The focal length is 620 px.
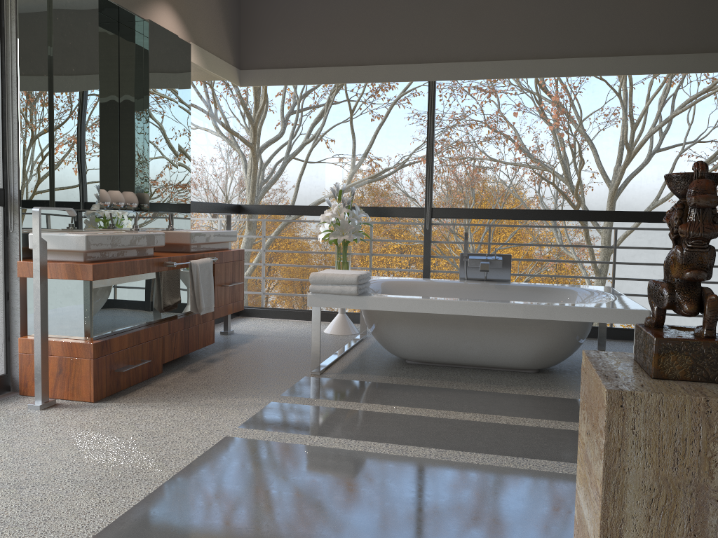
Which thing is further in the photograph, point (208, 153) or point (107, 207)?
point (208, 153)

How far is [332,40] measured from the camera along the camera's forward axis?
560cm

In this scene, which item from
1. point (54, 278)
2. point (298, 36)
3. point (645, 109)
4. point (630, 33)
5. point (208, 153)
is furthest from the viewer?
point (645, 109)

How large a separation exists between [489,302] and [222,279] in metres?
2.00

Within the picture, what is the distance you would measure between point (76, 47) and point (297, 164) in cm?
447

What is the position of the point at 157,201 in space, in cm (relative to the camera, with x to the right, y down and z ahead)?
(-145, -44, 448)

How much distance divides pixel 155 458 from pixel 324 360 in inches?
73.5

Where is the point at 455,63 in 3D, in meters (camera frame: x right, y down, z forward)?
(0.83, -1.72, 5.35)

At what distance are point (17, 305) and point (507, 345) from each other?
2793 mm

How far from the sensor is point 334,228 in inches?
201

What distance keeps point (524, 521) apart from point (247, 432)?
50.9 inches

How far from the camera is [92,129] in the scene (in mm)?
3751

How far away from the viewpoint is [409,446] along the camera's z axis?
8.69ft

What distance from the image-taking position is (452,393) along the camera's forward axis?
3487mm

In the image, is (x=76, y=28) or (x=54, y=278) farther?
(x=76, y=28)

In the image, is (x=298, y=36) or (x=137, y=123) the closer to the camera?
(x=137, y=123)

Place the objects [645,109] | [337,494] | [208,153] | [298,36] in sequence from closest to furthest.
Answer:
[337,494]
[298,36]
[208,153]
[645,109]

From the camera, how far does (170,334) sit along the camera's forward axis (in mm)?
3864

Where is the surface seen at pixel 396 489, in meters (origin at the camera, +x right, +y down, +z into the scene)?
(0.13, 0.81, 2.23)

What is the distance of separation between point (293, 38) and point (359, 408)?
3805 millimetres

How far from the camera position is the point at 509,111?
7213mm

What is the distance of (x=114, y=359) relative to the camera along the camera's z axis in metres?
3.32

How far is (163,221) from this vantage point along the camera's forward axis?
4595 millimetres
